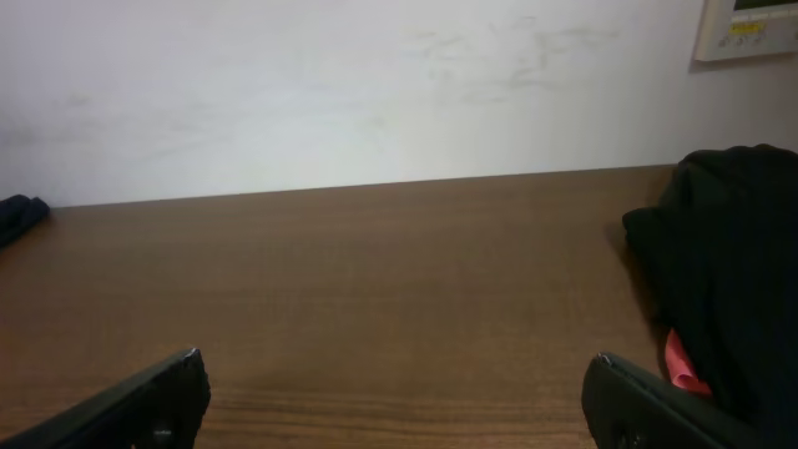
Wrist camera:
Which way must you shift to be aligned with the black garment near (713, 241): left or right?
right
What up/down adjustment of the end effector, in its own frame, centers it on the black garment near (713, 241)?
9.5 cm down
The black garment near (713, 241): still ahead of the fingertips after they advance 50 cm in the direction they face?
no
